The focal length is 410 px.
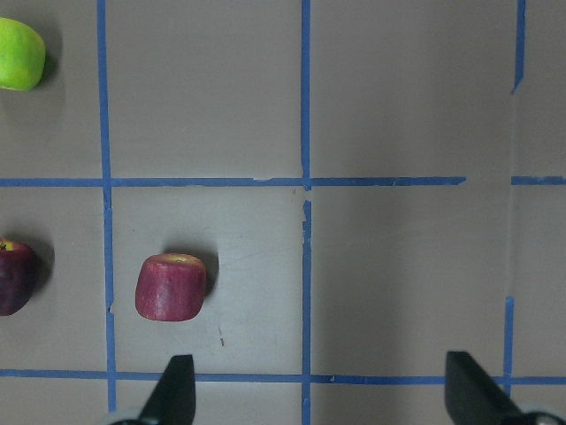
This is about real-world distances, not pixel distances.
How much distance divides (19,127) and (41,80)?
0.205ft

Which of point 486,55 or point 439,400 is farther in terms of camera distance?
point 439,400

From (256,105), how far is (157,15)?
0.509ft

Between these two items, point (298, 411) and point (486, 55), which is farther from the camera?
point (298, 411)

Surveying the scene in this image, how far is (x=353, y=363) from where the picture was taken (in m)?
0.496

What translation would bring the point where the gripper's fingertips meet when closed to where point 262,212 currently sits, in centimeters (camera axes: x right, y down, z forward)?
(-4.0, -5.9, 32.7)

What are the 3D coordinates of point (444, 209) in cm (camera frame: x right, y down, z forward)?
(18.5, -0.6, 47.9)

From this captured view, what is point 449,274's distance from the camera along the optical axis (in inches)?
19.04

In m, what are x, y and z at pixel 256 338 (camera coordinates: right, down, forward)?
(-0.035, 0.151, 0.498)

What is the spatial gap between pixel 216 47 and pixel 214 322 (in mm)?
326

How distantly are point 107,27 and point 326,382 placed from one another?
19.50 inches

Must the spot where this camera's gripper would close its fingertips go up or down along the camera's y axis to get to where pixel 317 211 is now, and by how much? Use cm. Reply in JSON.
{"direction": "up", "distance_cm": 6.1}

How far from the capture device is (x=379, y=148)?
47.7 cm

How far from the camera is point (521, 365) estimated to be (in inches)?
19.22

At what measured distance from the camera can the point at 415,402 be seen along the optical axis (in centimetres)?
49.6

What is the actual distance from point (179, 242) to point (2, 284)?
0.622 feet

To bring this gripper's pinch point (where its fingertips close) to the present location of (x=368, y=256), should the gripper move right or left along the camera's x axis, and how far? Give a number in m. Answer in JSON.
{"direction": "right", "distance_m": 0.086}

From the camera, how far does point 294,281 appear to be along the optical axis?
49.2cm

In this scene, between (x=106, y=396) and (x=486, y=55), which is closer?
(x=486, y=55)

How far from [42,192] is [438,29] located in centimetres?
50.4

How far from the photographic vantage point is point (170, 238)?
1.622 ft

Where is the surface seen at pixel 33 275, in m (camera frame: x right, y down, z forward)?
(-0.295, 0.072, 0.478)

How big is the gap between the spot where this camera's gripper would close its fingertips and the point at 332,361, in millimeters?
360

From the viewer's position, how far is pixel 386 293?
1.602 ft

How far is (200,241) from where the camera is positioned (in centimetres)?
49.3
